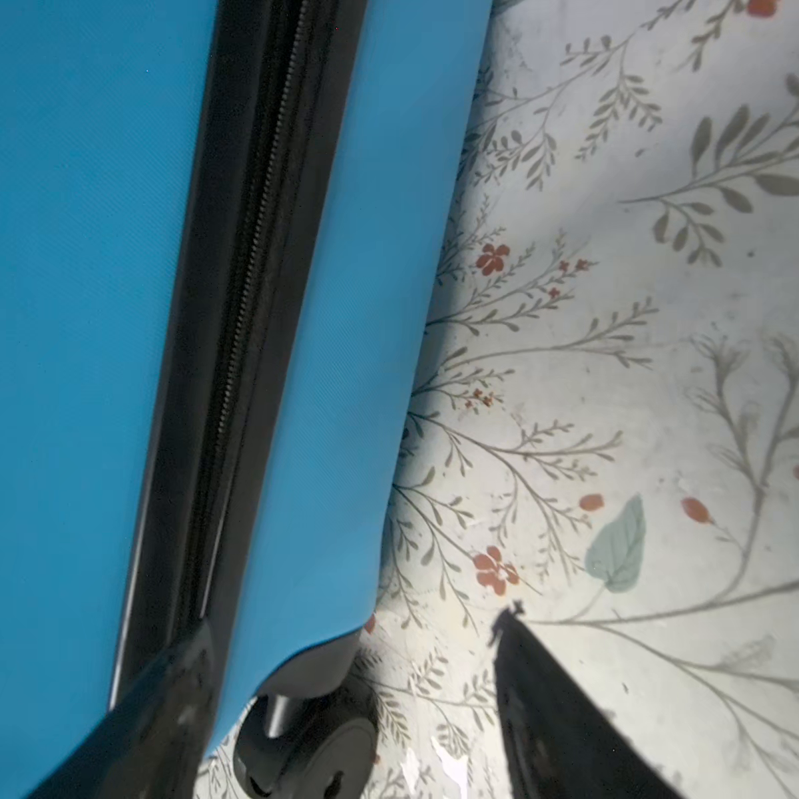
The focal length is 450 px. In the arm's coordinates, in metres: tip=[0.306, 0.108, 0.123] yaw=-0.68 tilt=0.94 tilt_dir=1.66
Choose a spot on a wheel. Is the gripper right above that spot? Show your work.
Wheel: pixel (309, 764)
Where the gripper would land: (549, 561)
Gap right in the image ≈ -0.088 m
Gap up in the image ≈ -0.082 m
Image right, in the arm's axes = (cos(yaw), sin(yaw)) = (cos(-0.68), sin(-0.68)) = (0.778, -0.629)
Image up, in the arm's axes = (-sin(yaw), cos(yaw)) = (0.629, 0.778)
Move = gap right · image right + gap up · image up = -0.088 · (0.778, -0.629) + (-0.082) · (0.629, 0.778) = (-0.120, -0.008) m
Goal = tip + move = (0.306, 0.108) + (-0.120, -0.008) = (0.186, 0.100) m
Length of the move = √((-0.120)² + (-0.008)²) = 0.120 m
Lined up (within 0.02 m)? 0.120 ≥ 0.02, so no
